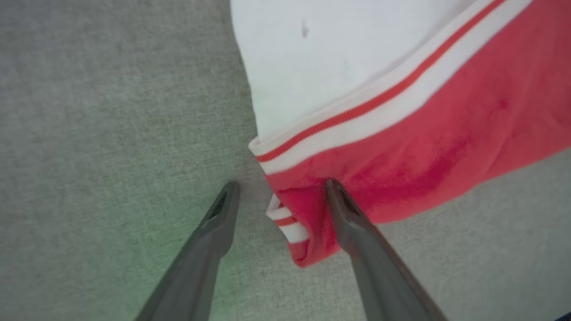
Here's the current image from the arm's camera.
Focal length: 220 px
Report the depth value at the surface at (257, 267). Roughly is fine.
12 cm

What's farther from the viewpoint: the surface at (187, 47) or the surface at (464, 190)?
the surface at (464, 190)

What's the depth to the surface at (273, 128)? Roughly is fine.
10 cm

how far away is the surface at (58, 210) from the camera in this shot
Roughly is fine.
10 cm

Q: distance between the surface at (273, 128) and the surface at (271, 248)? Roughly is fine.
6 cm

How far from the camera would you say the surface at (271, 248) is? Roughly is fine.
12 cm

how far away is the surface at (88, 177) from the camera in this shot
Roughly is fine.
10 cm

